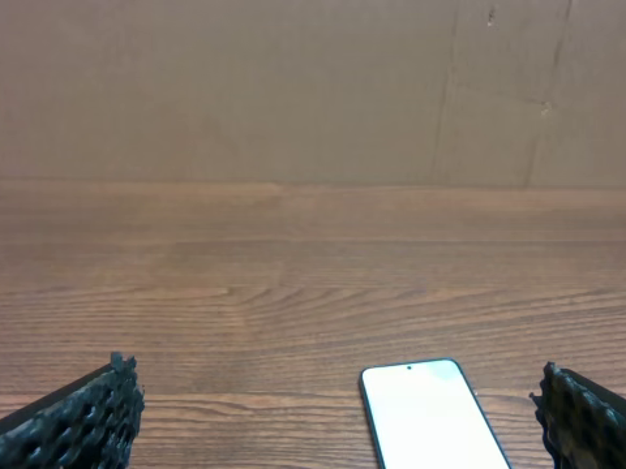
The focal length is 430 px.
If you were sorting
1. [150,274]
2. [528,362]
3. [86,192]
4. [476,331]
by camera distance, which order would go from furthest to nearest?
[86,192] > [150,274] > [476,331] > [528,362]

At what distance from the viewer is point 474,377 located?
0.309 metres

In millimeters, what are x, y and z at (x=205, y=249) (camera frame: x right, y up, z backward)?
(-116, -16, -470)

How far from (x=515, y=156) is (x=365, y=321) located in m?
0.392

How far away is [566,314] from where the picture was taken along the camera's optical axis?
0.368m

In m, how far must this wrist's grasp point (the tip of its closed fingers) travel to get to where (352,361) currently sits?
0.241

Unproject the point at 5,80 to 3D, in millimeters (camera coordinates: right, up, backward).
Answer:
(-401, 203, -582)

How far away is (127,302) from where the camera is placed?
393 mm

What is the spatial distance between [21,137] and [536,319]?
0.688 meters

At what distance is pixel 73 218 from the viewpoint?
53.6cm

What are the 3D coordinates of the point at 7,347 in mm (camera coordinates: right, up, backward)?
(-239, -89, -347)

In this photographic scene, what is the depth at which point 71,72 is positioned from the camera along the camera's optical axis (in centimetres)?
57.3

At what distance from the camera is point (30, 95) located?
23.21 inches

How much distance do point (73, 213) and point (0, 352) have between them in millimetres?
242

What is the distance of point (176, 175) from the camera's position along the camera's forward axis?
24.89 inches

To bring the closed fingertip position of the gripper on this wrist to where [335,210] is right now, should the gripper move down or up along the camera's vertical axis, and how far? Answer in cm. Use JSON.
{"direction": "up", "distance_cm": 6.5}

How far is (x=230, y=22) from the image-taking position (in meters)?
0.536

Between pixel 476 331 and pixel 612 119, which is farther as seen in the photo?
pixel 612 119

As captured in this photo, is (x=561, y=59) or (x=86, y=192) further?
(x=86, y=192)

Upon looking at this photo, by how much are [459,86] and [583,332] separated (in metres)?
0.357

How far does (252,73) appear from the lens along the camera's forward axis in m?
0.562

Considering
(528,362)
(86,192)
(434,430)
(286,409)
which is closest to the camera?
(434,430)

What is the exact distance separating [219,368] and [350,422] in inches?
4.20

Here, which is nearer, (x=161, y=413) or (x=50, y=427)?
(x=50, y=427)

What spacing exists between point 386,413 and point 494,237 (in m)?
0.291

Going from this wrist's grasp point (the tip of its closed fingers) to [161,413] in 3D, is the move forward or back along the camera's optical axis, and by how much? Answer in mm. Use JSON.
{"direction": "forward", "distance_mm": 195}

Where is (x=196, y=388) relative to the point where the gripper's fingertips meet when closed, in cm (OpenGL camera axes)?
(-8.8, -7.6, -21.2)
